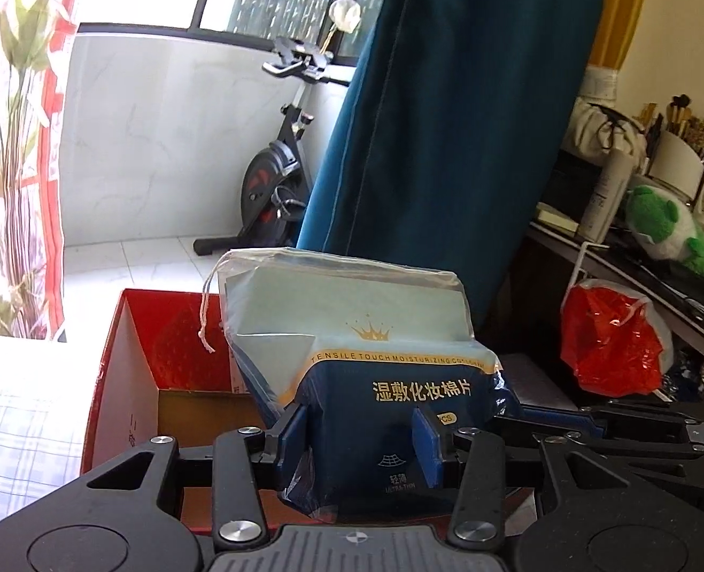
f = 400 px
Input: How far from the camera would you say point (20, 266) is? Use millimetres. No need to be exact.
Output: 578
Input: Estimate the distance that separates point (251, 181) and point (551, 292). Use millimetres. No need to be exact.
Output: 1464
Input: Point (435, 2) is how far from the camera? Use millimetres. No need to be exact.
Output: 356
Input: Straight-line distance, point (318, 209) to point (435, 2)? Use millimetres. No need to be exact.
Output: 289
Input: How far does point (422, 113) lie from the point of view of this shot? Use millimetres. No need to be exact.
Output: 422
